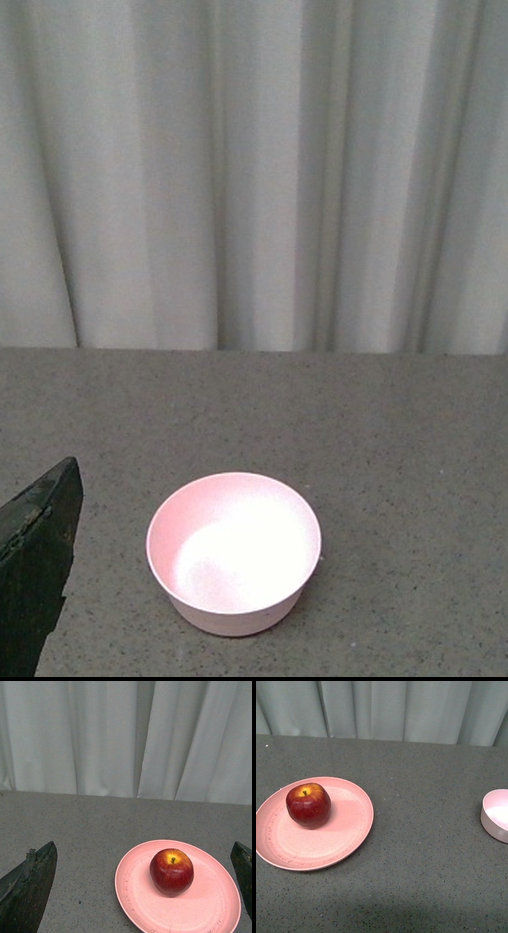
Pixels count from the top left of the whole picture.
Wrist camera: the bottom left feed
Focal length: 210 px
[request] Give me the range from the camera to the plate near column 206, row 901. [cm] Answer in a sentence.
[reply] The distance between the lens and the plate near column 206, row 901 is 38.2 cm.
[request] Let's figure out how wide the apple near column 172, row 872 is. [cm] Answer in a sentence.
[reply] A grasp on the apple near column 172, row 872 requires a jaw opening of about 7.6 cm.
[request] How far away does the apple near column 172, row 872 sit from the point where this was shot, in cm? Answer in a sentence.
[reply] Looking through the camera, the apple near column 172, row 872 is about 35.2 cm away.
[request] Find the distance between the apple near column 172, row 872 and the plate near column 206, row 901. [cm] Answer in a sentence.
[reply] Going straight from the apple near column 172, row 872 to the plate near column 206, row 901 covers 10.0 cm.
